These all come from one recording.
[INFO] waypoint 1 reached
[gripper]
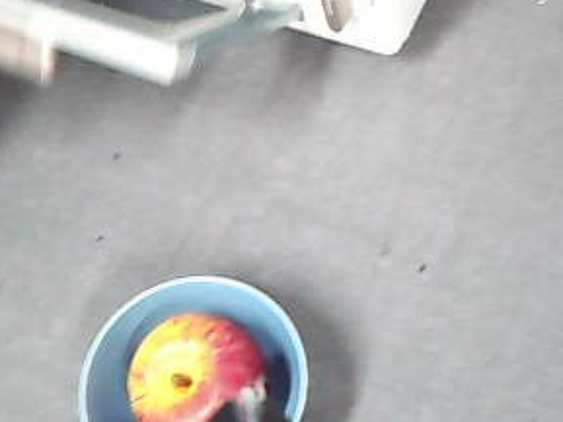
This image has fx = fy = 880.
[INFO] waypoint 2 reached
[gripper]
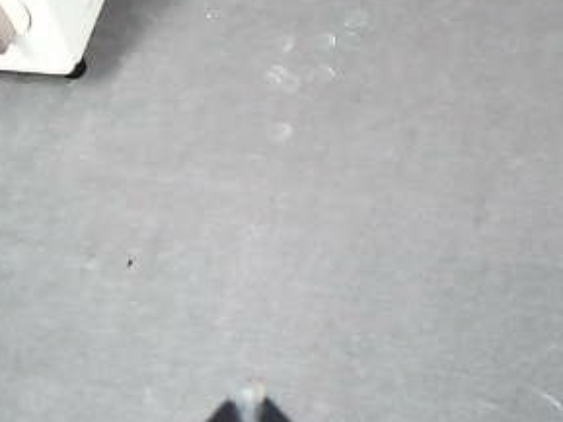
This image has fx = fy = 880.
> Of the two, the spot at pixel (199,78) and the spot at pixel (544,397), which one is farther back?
the spot at pixel (199,78)
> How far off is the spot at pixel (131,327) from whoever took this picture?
~49 centimeters
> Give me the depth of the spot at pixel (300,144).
~55 centimeters
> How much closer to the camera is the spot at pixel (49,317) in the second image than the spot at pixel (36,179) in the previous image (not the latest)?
9 centimeters
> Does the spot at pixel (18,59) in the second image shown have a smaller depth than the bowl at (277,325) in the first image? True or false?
false
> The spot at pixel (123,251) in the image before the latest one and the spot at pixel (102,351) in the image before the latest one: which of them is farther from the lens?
the spot at pixel (123,251) in the image before the latest one
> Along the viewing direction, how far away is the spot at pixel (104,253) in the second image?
~51 centimeters
